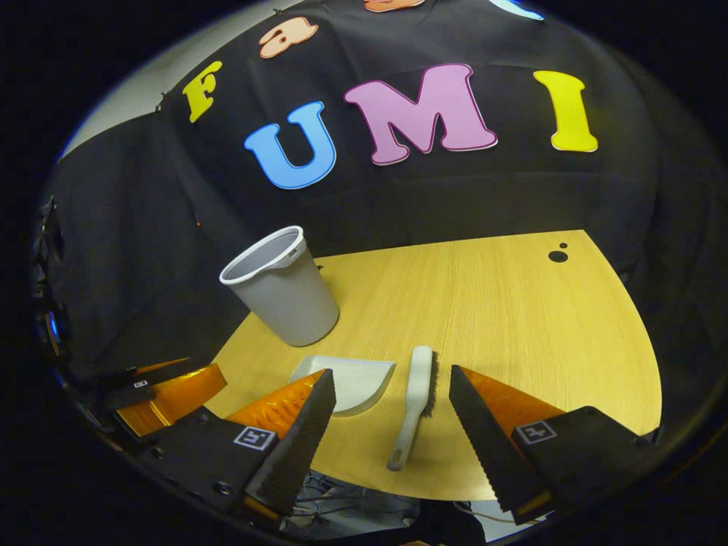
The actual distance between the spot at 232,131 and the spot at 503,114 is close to 34.1 inches.
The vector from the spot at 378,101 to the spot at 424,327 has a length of 26.2 inches.
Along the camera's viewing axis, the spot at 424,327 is 19.1 inches out.
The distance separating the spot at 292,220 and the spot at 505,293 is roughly 30.4 inches.
